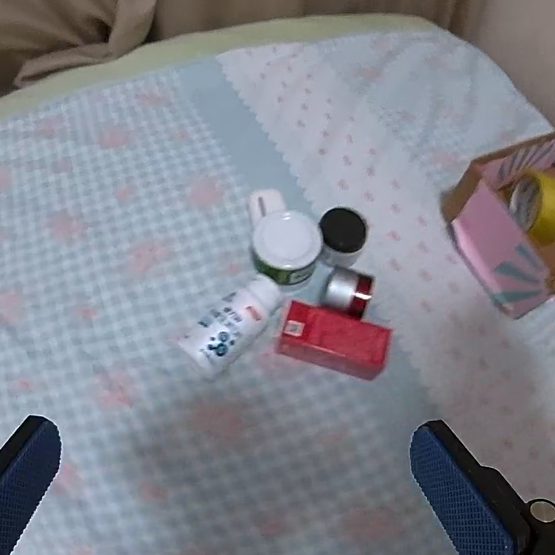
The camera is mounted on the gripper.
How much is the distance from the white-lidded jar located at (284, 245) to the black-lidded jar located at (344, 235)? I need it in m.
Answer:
0.069 m.
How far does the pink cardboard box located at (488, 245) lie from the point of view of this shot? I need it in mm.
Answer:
424 mm.
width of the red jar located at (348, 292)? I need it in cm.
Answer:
4.9 cm.
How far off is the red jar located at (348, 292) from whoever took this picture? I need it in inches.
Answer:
15.7 in.
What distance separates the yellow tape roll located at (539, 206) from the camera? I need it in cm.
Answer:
40.5 cm.
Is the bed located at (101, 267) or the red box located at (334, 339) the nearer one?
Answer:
The red box.
